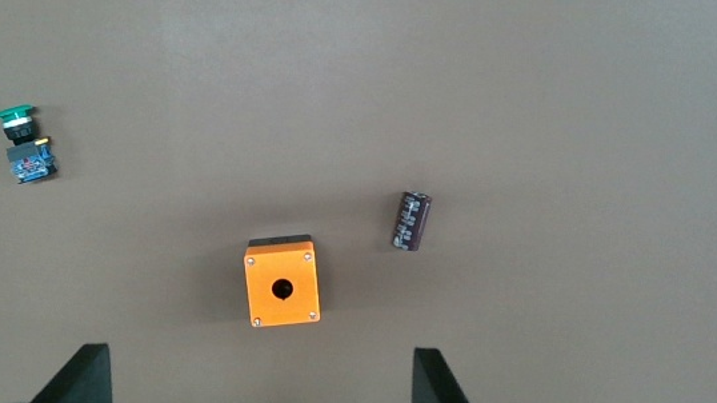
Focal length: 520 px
Input: How far are the tips of the gripper jaws from the orange box at [280, 271], in inches? A rough figure will do.
Output: 15 inches
